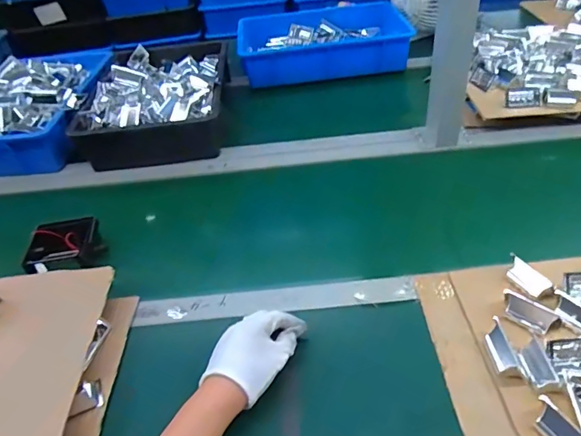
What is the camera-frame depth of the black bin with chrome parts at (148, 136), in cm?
97.4
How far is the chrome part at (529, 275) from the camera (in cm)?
55.7
